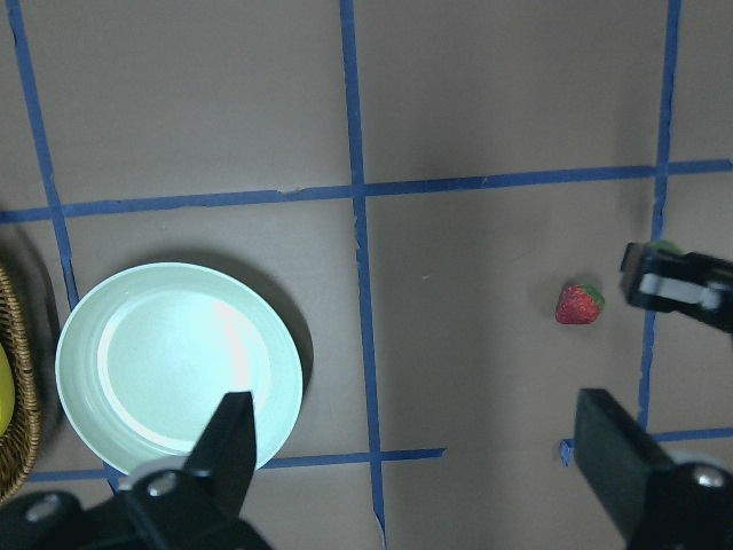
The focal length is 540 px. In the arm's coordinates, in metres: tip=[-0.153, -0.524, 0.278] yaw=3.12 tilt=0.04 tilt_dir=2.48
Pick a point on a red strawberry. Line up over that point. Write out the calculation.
Red strawberry: at (581, 303)
Spot straight below the gripper: (386, 242)
Error right in the picture ≈ 0.150 m
Error up in the picture ≈ -0.046 m
Picture right, in the arm's axes = (cos(yaw), sin(yaw)) = (cos(3.12), sin(3.12)) = (-1.000, 0.022)
Picture up, in the arm's axes = (-sin(yaw), cos(yaw)) = (-0.022, -1.000)
Move = error right × picture right + error up × picture up = 0.150 × (-1.000, 0.022) + (-0.046) × (-0.022, -1.000) = (-0.149, 0.049) m
Goal = tip + move = (-0.153, -0.524) + (-0.149, 0.049) = (-0.302, -0.475) m
Length of the move = √((-0.149)² + 0.049²) = 0.157 m
Already lined up (within 0.02 m)? 0.157 ≥ 0.02, so no
